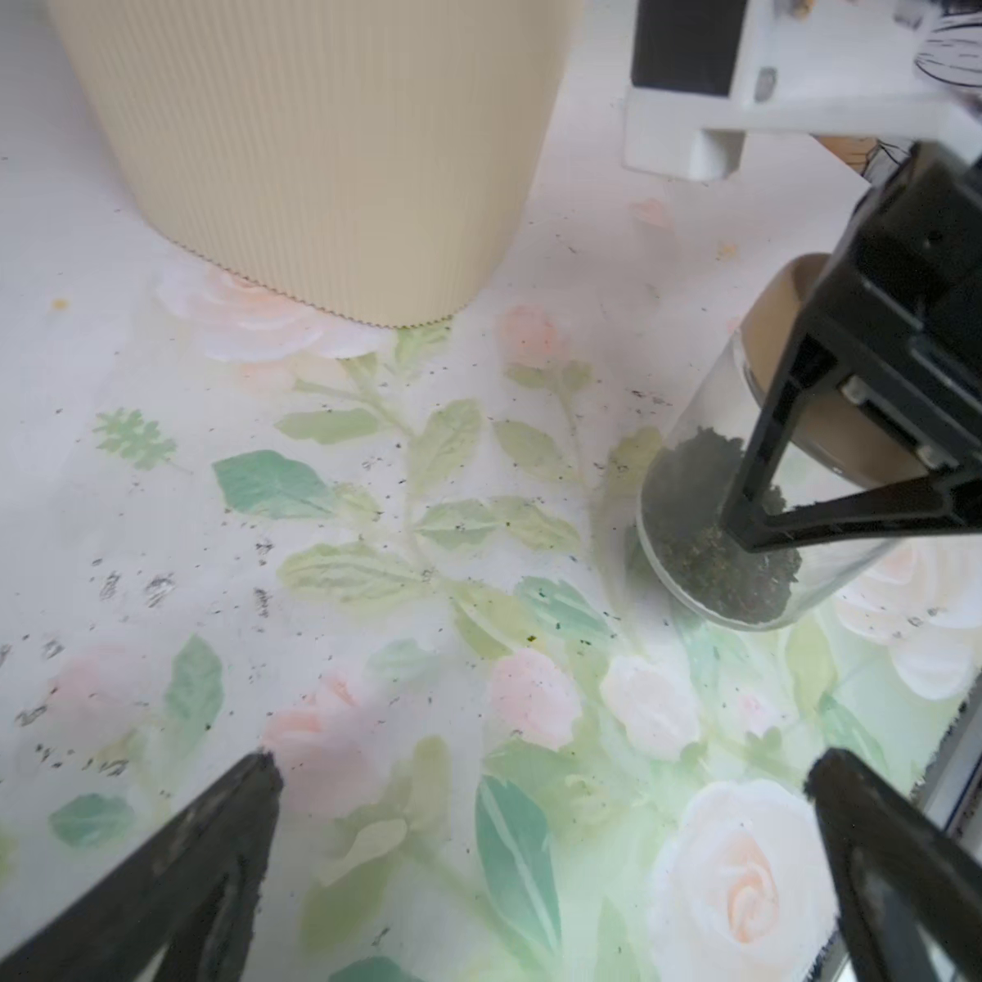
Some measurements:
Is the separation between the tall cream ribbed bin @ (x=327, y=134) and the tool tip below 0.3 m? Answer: yes
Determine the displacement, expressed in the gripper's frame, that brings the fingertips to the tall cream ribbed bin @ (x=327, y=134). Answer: 0.086 m to the left; 0.102 m up; 0.179 m forward
